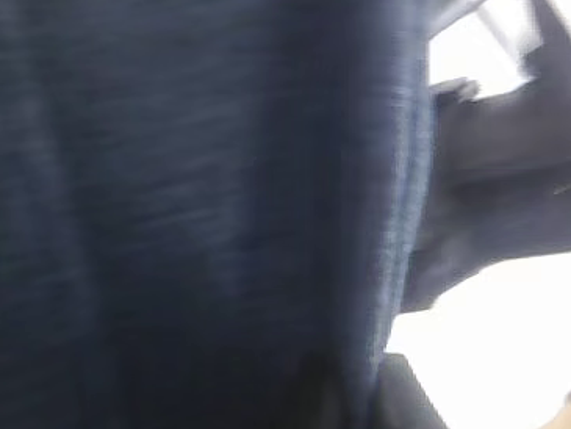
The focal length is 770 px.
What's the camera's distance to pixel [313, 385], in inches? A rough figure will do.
Somewhere near 4 inches.

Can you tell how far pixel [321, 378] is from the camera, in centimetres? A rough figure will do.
Around 11 centimetres.

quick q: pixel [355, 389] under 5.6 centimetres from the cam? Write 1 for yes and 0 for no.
0

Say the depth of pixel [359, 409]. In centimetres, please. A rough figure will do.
It's roughly 10 centimetres from the lens.

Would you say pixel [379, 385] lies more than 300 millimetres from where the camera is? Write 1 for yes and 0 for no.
0

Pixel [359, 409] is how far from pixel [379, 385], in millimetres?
Approximately 4 millimetres.

